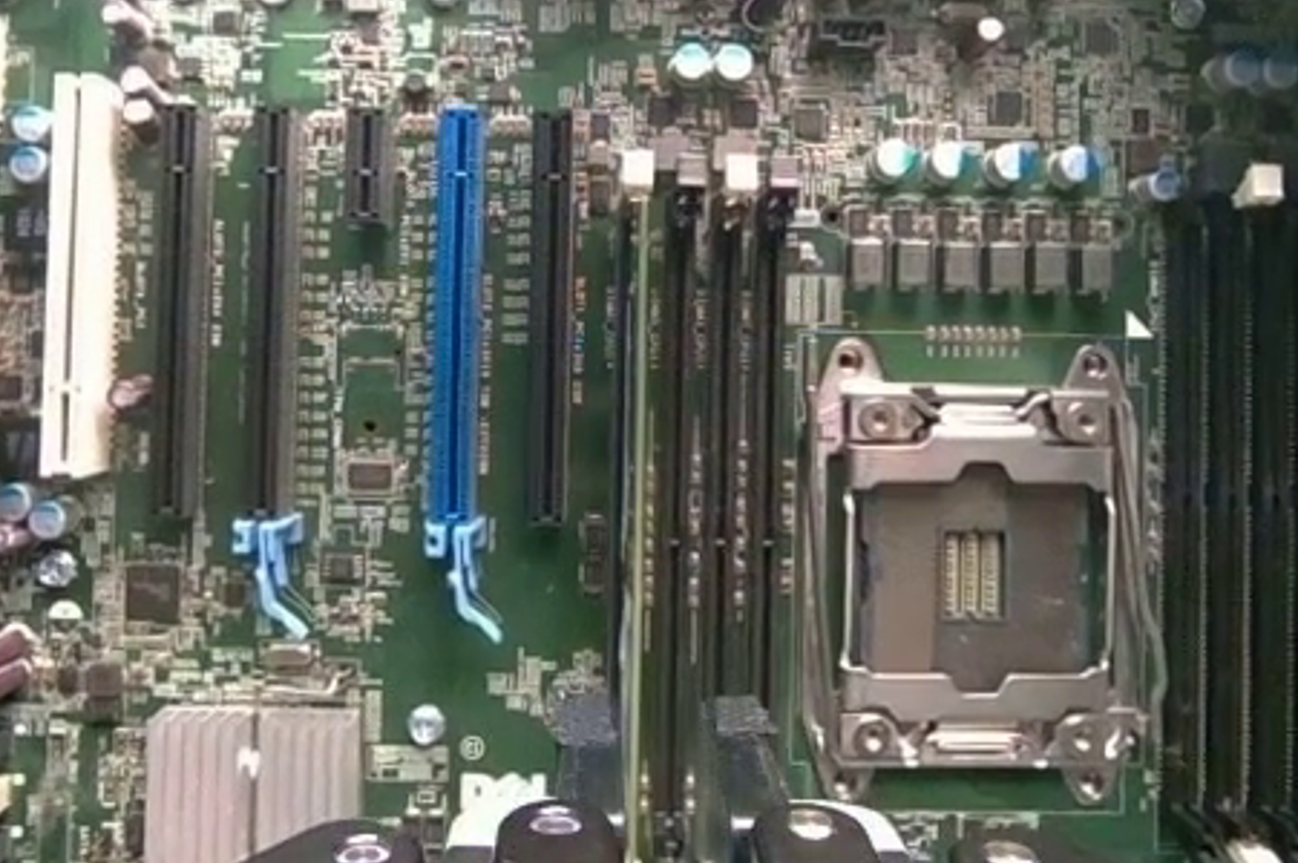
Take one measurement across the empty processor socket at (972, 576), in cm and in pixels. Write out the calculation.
Real size: about 8.6 cm
Edge pixels: (968, 766), (978, 381)
Size in pixels = sqrt((978 - 968)^2 + (766 - 381)^2) = 385 px
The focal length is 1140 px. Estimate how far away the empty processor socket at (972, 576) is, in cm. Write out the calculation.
Distance from the camera = focal length * real size / size in pixels = 1140 * 8.6 / 385 = 25.5 cm
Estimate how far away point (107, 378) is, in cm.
25.2
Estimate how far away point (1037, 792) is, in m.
0.256
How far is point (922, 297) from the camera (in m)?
0.259
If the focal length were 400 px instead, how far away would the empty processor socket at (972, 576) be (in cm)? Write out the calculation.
Distance from the camera = focal length * real size / size in pixels = 400 * 8.6 / 385 = 8.9 cm
